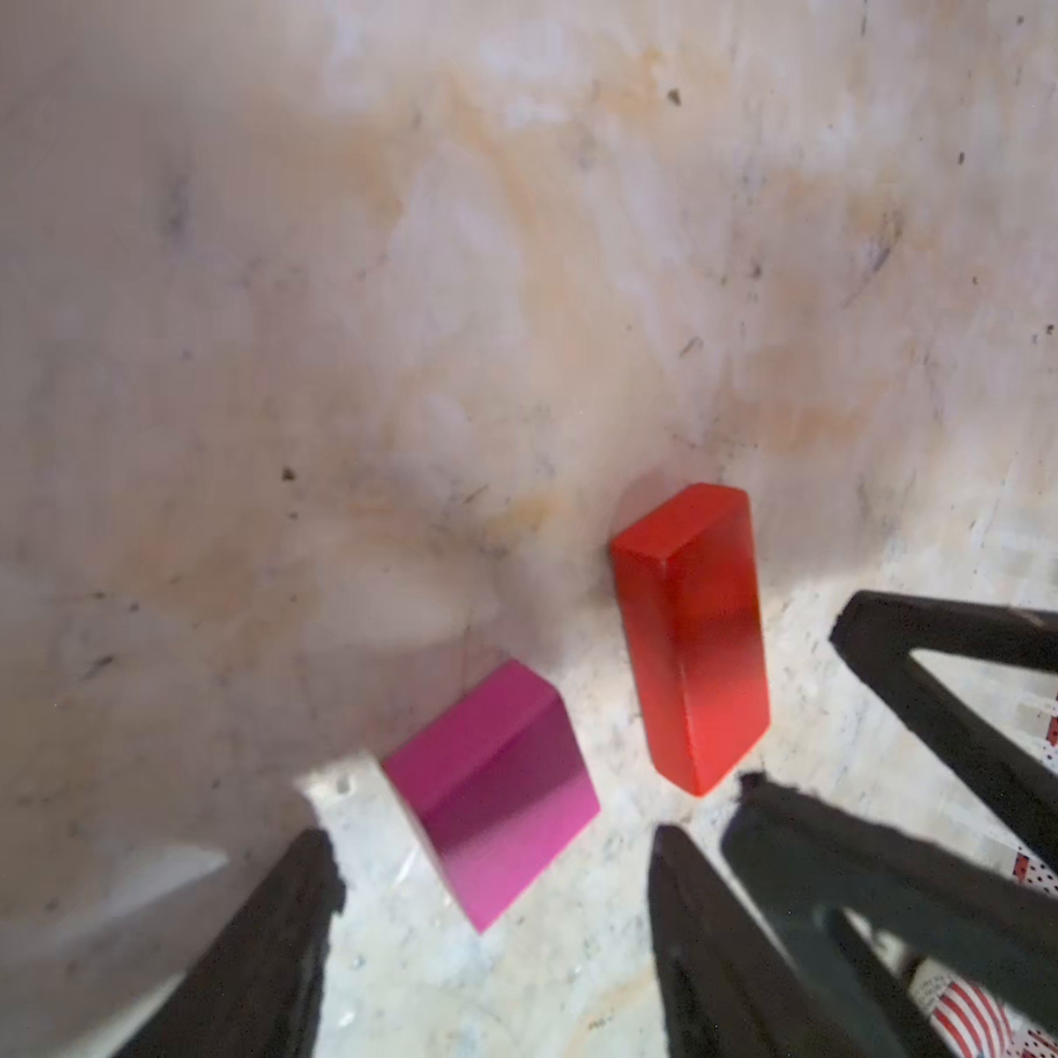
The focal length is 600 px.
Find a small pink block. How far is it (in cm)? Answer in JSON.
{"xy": [488, 777], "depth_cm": 9.7}
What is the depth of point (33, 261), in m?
0.06
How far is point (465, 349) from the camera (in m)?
0.09
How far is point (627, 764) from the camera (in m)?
0.14
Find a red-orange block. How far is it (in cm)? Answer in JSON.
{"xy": [681, 556], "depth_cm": 11.4}
